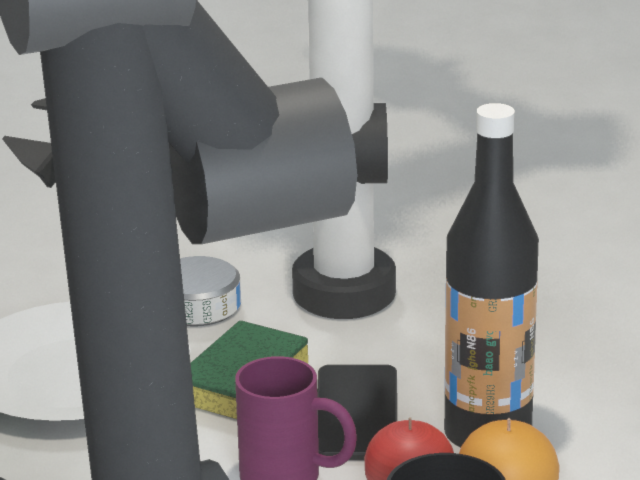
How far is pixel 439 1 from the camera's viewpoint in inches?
105.81

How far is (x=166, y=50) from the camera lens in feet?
4.209

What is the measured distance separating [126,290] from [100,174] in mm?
80

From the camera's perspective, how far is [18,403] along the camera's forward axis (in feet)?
5.888

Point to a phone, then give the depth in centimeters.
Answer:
(361,400), 179.1 centimeters

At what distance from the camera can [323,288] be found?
192.4cm

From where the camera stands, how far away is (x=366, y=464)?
1.642 metres

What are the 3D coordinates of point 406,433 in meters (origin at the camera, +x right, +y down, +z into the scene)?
(0.069, 0.155, 1.632)

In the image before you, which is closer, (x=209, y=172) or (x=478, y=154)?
(x=209, y=172)

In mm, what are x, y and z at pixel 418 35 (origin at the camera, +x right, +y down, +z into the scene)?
(125, -260, 2581)

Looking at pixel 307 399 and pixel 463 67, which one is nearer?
pixel 307 399

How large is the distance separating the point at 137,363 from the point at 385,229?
0.798 m

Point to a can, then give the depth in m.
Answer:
(209, 289), 1.921 m

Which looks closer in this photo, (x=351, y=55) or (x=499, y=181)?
(x=499, y=181)

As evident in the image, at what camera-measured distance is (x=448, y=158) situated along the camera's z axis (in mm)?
2253

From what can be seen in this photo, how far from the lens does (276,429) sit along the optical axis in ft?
5.401

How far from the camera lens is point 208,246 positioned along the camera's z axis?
2.075 metres

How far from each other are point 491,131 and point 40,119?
885 mm

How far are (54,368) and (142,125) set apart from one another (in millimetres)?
617
